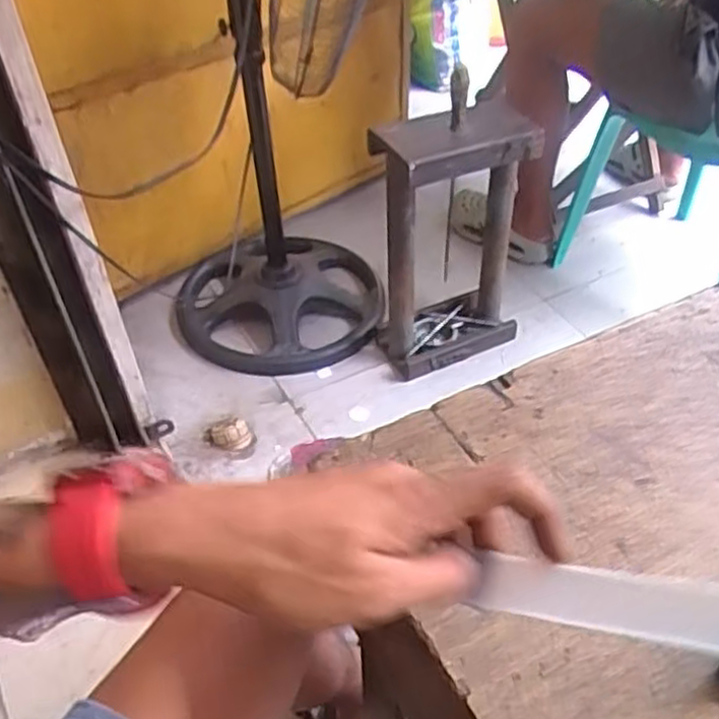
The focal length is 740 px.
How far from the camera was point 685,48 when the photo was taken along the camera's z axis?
119.9 cm

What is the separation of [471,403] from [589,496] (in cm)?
9.9

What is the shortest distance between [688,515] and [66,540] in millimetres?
327

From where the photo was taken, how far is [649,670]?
0.343 m

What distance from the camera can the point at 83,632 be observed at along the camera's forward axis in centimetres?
90.8

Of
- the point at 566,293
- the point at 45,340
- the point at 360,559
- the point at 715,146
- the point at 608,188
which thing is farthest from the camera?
the point at 608,188

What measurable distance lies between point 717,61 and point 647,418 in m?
0.936

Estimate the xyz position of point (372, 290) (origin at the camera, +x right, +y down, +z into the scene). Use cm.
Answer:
(3.2, -14.2, 161.2)

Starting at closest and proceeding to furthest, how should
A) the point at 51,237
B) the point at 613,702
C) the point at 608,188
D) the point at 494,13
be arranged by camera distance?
the point at 613,702 → the point at 51,237 → the point at 608,188 → the point at 494,13

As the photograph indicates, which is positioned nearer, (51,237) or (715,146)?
(51,237)

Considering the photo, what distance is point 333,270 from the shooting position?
5.499 feet

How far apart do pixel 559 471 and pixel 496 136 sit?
0.858 metres

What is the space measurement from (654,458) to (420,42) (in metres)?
2.032

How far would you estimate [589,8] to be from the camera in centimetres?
137.0

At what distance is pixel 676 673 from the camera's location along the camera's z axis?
342 millimetres

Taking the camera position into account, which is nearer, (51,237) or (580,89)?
(51,237)

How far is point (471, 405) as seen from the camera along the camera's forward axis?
18.84 inches

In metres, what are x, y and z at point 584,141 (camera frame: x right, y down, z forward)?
(0.620, -0.592, 2.033)

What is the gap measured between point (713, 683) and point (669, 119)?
3.909ft

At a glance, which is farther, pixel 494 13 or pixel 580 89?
pixel 494 13

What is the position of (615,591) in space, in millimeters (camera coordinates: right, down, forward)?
(105, 95, 287)

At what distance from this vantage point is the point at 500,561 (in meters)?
0.323

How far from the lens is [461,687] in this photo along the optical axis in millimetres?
343
